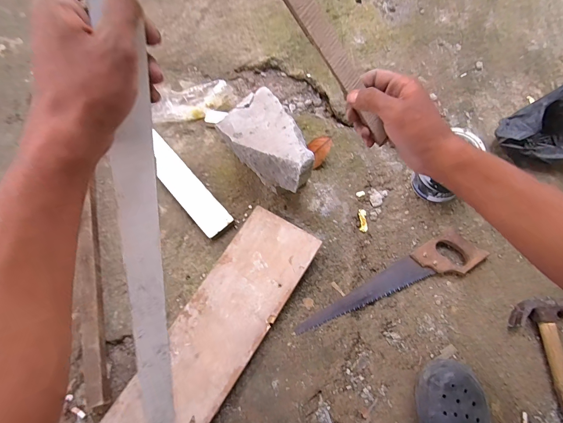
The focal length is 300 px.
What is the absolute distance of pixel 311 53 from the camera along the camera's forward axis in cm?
90.5

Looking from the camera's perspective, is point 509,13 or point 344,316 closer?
point 344,316

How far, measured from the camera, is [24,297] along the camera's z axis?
193 millimetres

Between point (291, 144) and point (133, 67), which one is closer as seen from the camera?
point (133, 67)

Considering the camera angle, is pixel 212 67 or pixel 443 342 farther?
pixel 212 67

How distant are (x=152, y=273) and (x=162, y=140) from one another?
0.516m

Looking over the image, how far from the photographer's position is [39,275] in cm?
20.1

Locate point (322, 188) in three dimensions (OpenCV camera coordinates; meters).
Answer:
(0.099, -0.052, 0.719)

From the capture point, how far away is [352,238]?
2.197ft

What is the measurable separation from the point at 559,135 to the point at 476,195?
65.0 centimetres

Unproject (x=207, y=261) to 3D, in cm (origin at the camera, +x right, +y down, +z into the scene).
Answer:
(-15.8, 11.3, 67.5)

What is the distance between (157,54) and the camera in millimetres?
926

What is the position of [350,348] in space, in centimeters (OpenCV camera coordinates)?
(14.0, 27.7, 57.9)

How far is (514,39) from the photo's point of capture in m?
0.856

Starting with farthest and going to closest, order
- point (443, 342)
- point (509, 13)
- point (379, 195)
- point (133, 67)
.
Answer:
1. point (509, 13)
2. point (379, 195)
3. point (443, 342)
4. point (133, 67)

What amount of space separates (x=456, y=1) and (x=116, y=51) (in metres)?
1.096

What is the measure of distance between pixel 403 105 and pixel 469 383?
1.594ft

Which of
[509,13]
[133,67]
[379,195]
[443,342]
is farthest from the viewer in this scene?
[509,13]

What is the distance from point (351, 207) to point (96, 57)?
0.569m

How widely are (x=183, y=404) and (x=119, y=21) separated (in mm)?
590

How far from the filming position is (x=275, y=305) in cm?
58.8

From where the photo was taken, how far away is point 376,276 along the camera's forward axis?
0.619 m

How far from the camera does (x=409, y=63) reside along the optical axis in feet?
2.808
